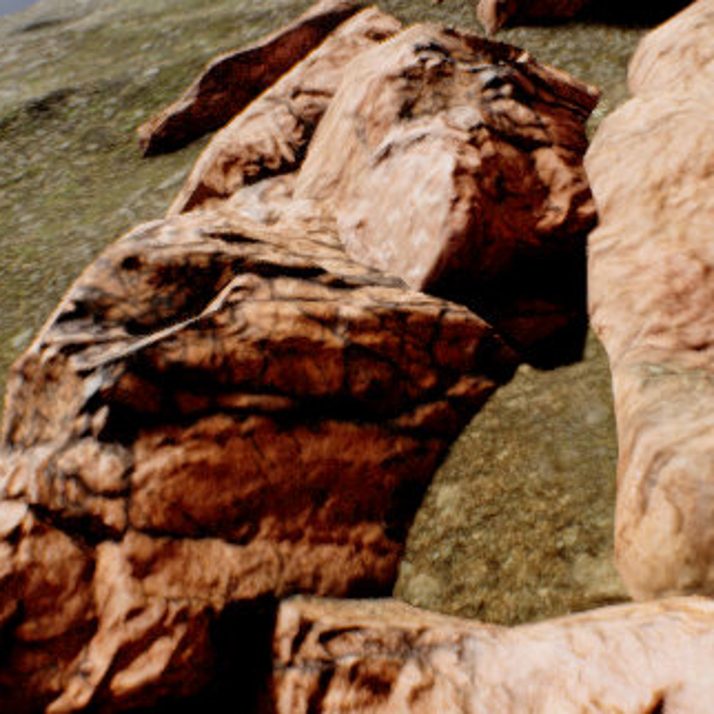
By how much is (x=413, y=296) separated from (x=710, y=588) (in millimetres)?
12117

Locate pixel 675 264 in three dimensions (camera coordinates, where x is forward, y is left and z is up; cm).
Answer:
(2027, -951, 277)

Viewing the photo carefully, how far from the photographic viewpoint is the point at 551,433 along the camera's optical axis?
63.3 feet

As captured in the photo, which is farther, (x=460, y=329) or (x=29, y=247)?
(x=29, y=247)

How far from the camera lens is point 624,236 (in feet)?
71.3

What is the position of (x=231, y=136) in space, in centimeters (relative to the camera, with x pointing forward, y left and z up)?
(3401, 601, 1080)

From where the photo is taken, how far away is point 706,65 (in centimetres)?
2480

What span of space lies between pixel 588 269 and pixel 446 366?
6035mm

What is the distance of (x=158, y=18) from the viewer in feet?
198

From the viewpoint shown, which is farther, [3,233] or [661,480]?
[3,233]

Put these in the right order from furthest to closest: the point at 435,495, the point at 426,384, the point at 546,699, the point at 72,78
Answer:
1. the point at 72,78
2. the point at 426,384
3. the point at 435,495
4. the point at 546,699

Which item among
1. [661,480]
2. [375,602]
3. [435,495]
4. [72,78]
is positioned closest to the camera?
[661,480]

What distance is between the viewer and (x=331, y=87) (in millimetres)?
36860

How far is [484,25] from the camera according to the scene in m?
39.5

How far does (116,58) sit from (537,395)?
49407 millimetres

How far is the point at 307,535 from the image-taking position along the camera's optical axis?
59.9 ft

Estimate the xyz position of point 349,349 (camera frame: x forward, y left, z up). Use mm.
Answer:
(20463, 162, 302)

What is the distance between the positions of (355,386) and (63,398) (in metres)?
7.79

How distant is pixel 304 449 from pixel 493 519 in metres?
5.17

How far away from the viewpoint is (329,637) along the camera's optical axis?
16292 millimetres

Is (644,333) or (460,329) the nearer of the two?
(644,333)

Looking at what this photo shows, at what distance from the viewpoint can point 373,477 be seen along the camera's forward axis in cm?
1932

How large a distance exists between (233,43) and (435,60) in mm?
28557
